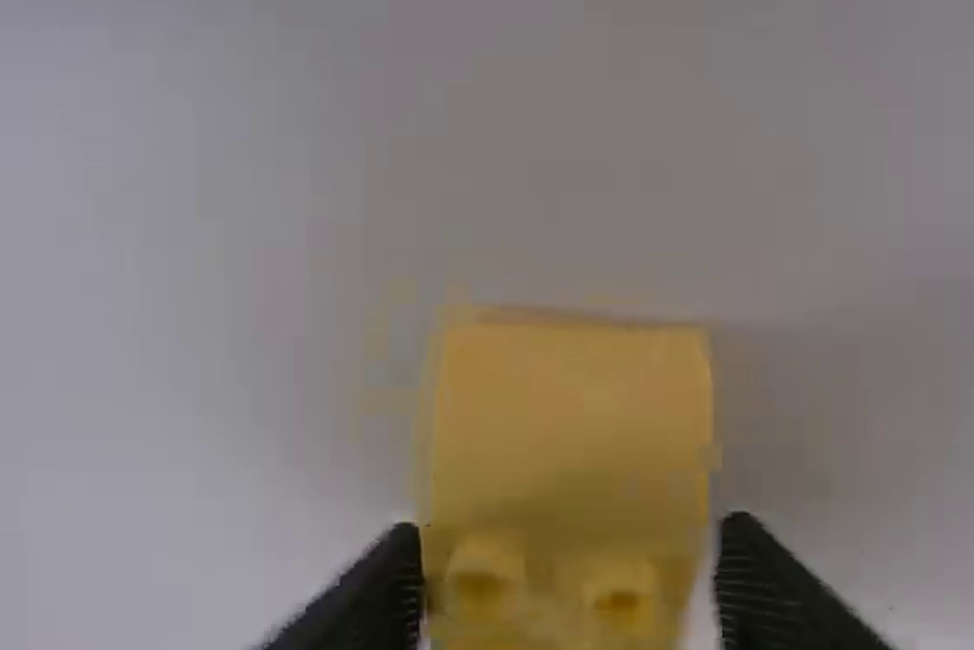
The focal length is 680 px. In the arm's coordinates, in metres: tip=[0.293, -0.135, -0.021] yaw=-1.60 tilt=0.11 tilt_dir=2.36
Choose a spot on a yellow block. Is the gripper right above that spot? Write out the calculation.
Yellow block: at (572, 426)
Going straight down, the gripper lands at: (573, 556)
Error right in the image ~ 0.000 m
Error up in the image ~ 0.027 m
Image right, in the arm's axes = (cos(yaw), sin(yaw)) = (cos(-1.60), sin(-1.60)) = (-0.029, -1.000)
Image up, in the arm's axes = (-sin(yaw), cos(yaw)) = (1.000, -0.029)
Move = error right * image right + error up * image up = 0.000 * (-0.029, -1.000) + 0.027 * (1.000, -0.029) = (0.027, -0.001) m
Goal = tip + move = (0.293, -0.135) + (0.027, -0.001) = (0.320, -0.136) m
Length of the move = sqrt(0.027**2 + (-0.001)**2) = 0.027 m
Lined up (within 0.02 m)? 0.027 >= 0.02, so no
